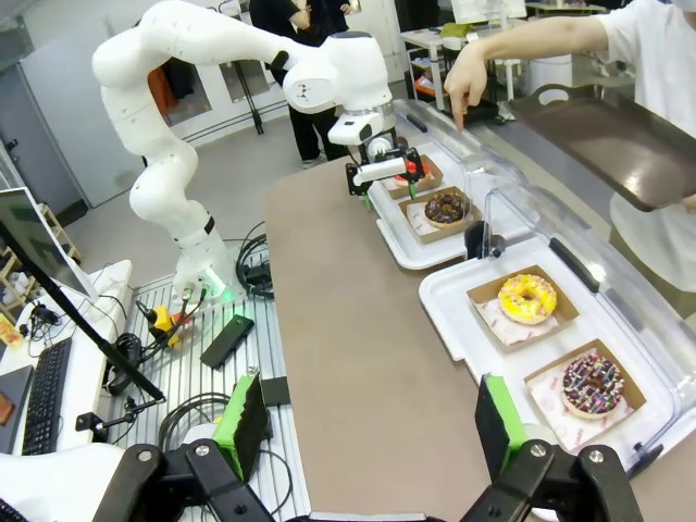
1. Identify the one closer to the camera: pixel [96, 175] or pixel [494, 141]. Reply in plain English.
Measured from the camera, the closer of pixel [96, 175] and pixel [494, 141] is pixel [494, 141].
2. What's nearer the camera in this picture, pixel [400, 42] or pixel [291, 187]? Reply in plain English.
In the depth comparison of pixel [400, 42] and pixel [291, 187], the closer one is pixel [291, 187].
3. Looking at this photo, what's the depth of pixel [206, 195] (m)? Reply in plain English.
Pixel [206, 195] is at a depth of 3.18 m.
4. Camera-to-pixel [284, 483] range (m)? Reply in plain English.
From the viewpoint of this photo, pixel [284, 483] is 0.63 m away.
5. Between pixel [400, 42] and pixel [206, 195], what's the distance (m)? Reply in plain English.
The estimated distance from pixel [206, 195] to pixel [400, 42] is 2.69 m.
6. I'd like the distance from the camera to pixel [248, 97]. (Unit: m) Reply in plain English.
The z-distance from the camera to pixel [248, 97] is 3.92 m.
